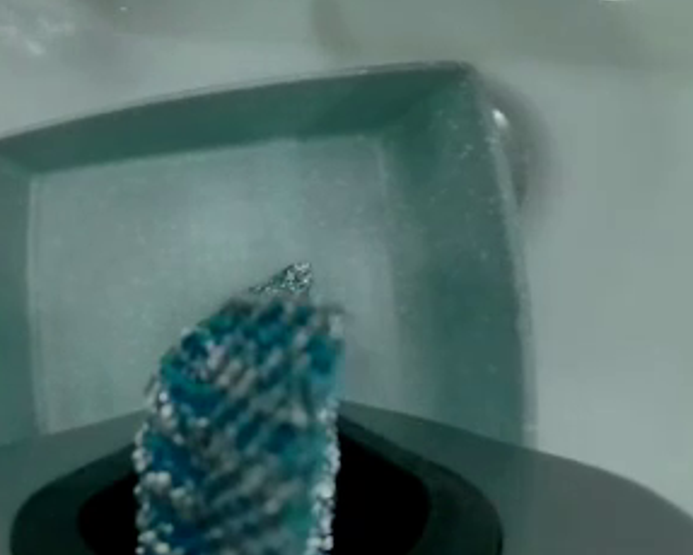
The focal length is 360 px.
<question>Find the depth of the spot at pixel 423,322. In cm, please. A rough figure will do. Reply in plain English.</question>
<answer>From the viewpoint of this photo, the spot at pixel 423,322 is 14 cm away.</answer>
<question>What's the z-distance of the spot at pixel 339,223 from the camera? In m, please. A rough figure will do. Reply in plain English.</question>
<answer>From where the picture was taken, the spot at pixel 339,223 is about 0.14 m away.</answer>
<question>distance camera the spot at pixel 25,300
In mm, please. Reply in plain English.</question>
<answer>The depth of the spot at pixel 25,300 is 122 mm.</answer>
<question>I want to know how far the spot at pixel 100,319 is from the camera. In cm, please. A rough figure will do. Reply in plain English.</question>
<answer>The z-distance from the camera to the spot at pixel 100,319 is 13 cm.</answer>
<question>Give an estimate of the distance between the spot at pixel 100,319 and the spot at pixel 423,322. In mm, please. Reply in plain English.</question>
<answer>A string stretched from the spot at pixel 100,319 to the spot at pixel 423,322 would measure 131 mm.</answer>
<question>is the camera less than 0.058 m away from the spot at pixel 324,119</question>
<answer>no</answer>
